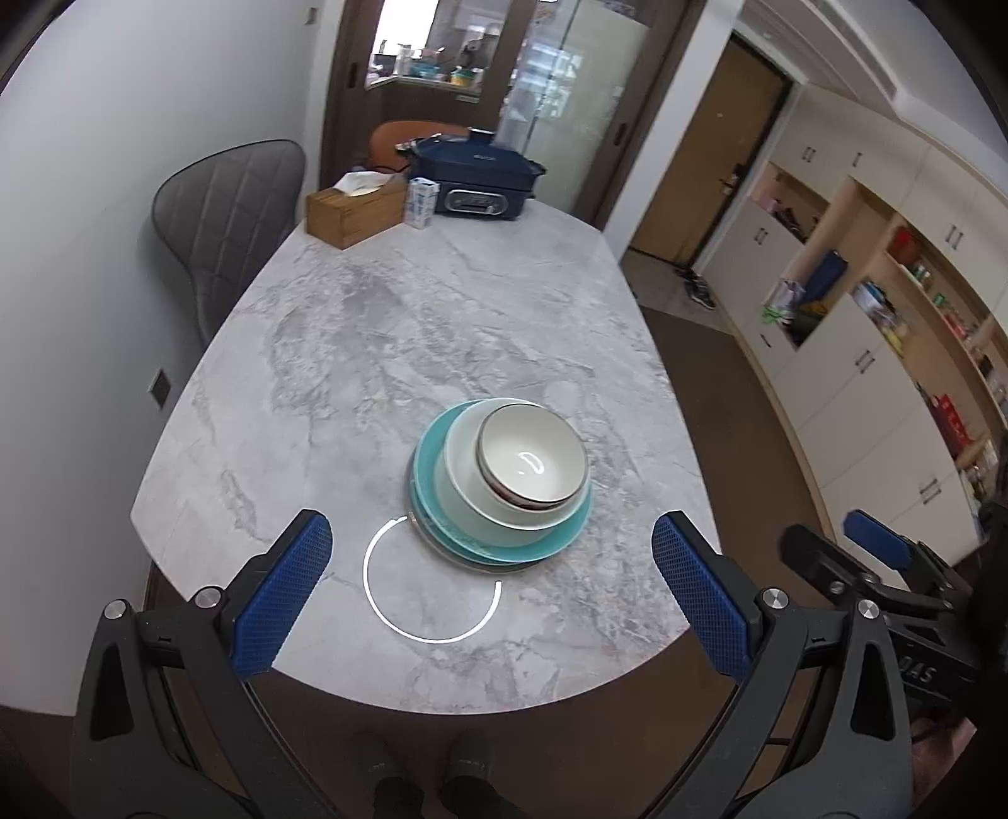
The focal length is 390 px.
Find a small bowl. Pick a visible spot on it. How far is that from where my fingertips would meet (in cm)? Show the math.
Where the fingertips would meet: pixel (492, 506), depth ≈ 13.1 cm
Small bowl: pixel (530, 456), depth ≈ 39.1 cm
Forward = object depth - fingertip depth = 39.1 - 13.1 = 26.0 cm
Right of the fingertips ≈ 3.8 cm
Down from the fingertips ≈ 1.8 cm
Straight-line distance = sqrt(forward^2 + right^2 + down^2) = sqrt(26.0^2 + 3.8^2 + 1.8^2) = 26.3 cm
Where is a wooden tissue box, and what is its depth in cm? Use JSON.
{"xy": [341, 220], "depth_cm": 64.9}
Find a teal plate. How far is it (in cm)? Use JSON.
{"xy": [565, 533], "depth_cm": 40.1}
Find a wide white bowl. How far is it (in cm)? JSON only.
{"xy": [474, 490], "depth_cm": 36.4}
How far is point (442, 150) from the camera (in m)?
0.775
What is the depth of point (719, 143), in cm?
239.3
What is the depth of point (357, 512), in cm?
40.0
